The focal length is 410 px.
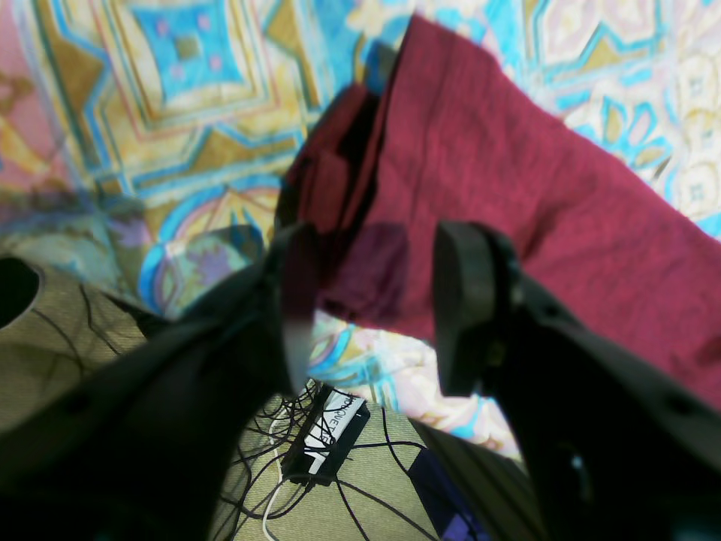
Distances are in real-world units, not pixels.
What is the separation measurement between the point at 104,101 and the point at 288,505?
108.7 centimetres

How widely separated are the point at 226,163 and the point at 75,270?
0.214ft

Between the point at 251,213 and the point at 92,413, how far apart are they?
112mm

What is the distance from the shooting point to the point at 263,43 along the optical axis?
0.153 m

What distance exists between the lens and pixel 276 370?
9.3cm

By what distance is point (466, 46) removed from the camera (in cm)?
16.2

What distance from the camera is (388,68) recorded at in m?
0.165

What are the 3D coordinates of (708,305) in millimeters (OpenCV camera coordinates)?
(196, 20, 214)

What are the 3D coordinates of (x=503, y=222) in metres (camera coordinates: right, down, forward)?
(0.061, -0.021, 0.171)

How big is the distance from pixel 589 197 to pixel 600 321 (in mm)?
59

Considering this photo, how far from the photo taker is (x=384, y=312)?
0.170 m

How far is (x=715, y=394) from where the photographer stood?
0.703 feet

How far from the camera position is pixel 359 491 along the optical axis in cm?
102.5

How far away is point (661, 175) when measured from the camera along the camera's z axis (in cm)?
20.8

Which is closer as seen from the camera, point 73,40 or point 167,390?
point 167,390

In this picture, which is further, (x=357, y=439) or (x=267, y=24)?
(x=357, y=439)
